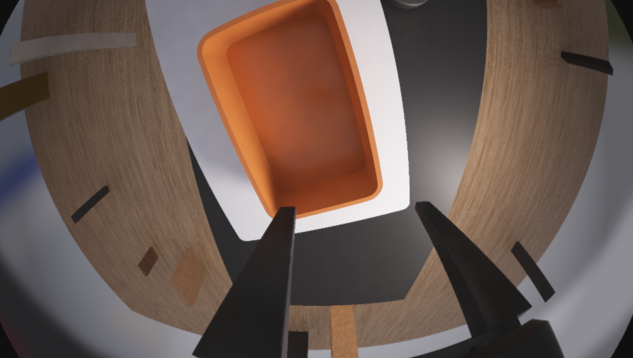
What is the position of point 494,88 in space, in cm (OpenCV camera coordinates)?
(131.6, -66.6, 110.7)

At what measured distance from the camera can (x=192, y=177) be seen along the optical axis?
1.443 m

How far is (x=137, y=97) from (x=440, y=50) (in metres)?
1.791

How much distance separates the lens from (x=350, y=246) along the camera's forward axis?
1.567ft

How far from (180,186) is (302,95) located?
159.2cm

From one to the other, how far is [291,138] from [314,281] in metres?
0.401

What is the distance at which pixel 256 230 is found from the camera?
1.477ft

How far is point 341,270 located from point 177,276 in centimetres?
175.3

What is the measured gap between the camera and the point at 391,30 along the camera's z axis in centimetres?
26.5

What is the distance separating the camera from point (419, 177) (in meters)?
0.391

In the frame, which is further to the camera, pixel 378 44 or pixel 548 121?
pixel 548 121

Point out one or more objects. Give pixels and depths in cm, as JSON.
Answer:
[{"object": "bin", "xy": [294, 106], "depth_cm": 32.3}]

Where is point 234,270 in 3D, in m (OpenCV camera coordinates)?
(-0.225, 0.251, 0.526)

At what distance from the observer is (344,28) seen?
0.656ft

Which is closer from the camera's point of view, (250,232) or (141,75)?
(250,232)

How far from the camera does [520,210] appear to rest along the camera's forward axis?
168.4 cm

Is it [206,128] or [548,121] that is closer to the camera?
[206,128]

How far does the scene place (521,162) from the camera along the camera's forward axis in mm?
1394
